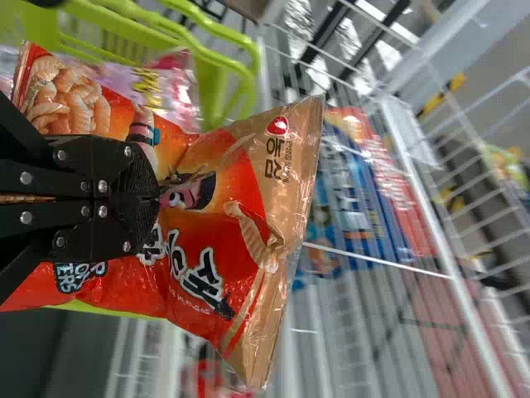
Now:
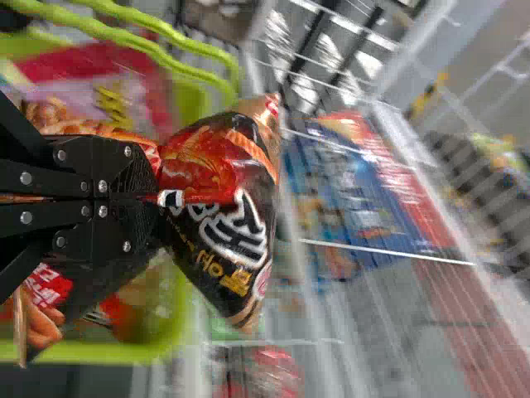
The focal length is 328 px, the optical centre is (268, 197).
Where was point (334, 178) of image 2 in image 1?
[329, 175]
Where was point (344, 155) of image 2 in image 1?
[343, 153]
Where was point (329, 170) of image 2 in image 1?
[325, 166]
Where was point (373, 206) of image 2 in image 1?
[362, 207]
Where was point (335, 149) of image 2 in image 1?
[335, 147]
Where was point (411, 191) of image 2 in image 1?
[402, 197]
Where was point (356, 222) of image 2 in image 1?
[344, 223]
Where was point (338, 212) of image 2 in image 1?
[327, 210]
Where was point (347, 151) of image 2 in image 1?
[346, 150]
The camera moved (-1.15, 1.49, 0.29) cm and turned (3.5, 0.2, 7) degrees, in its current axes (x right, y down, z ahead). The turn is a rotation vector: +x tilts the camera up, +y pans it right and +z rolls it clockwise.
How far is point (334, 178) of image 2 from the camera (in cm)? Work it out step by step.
Match in image 1: (329, 175)
Lens distortion: small
Without the rotation = (329, 175) rotated by (-3.5, -0.2, -7) degrees = (326, 188)
Disparity in y = 188 − 178 = 10 px
Pixels from centre = 188 − 197 = -9 px
Depth = (focal length × move down − pixels from centre × move ahead) ÷ disparity = (328 × 1.49 − (-9) × 0.29) ÷ 10 = (488.72 − (-2.61)) ÷ 10 = 491.33 ÷ 10 = 49.1 cm
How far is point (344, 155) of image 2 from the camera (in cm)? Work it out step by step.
Match in image 1: (343, 153)
Lens distortion: small
Without the rotation = (343, 153) rotated by (-3.5, -0.2, -7) degrees = (337, 165)
Disparity in y = 165 − 155 = 10 px
Pixels from centre = 165 − 197 = -32 px
Depth = (focal length × move down − pixels from centre × move ahead) ÷ disparity = (328 × 1.49 − (-32) × 0.29) ÷ 10 = (488.72 − (-9.28)) ÷ 10 = 498 ÷ 10 = 49.8 cm
